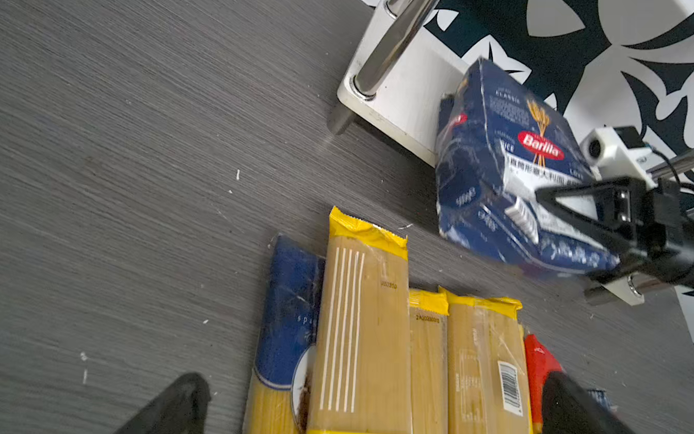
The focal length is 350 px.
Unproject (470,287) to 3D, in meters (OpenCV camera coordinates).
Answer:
(0.148, 0.076, 0.407)

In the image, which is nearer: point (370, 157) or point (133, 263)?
point (133, 263)

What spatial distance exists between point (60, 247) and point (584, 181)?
17.12 inches

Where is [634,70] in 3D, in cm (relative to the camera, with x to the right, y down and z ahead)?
(50.0, -23.8, 55.7)

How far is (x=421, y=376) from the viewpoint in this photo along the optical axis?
299 millimetres

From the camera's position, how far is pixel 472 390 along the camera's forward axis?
0.304 m

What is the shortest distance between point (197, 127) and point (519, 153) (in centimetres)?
29.0

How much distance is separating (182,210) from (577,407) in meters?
0.281

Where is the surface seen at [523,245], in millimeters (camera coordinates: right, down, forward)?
(147, 21, 281)

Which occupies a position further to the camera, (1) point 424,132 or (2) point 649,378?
(2) point 649,378

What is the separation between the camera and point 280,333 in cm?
25.8

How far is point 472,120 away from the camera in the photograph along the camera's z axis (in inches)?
12.04

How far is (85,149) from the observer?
270mm

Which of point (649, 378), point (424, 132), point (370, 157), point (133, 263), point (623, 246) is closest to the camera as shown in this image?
point (133, 263)

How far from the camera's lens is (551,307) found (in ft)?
1.525

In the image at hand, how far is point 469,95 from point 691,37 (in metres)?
0.483

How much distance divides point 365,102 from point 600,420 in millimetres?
311

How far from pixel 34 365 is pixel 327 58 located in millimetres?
382

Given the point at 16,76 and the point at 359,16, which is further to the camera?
the point at 359,16

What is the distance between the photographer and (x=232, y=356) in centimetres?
26.5

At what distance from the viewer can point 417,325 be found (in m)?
0.319

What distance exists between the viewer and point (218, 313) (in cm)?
27.0

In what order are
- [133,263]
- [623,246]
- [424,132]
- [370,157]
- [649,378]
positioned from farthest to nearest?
[649,378]
[370,157]
[424,132]
[623,246]
[133,263]
